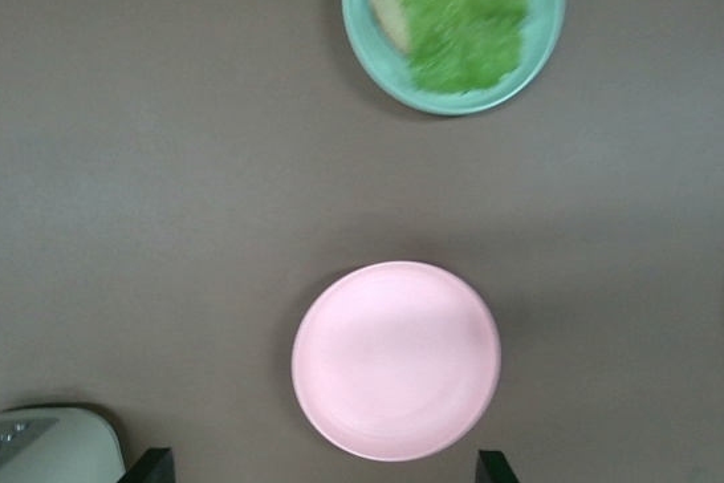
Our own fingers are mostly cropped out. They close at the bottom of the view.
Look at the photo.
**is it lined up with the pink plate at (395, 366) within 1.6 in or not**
No

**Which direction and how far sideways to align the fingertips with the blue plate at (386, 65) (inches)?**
That's 1.4 in right.

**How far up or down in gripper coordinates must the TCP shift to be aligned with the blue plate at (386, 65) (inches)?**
Move the gripper 9.3 in up.

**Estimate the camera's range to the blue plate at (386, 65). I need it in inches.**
It's roughly 18.4 in from the lens.

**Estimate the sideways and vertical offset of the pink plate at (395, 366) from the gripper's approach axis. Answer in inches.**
Go 1.9 in right and 1.9 in down.

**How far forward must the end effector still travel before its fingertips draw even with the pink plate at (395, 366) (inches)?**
13.7 in forward.

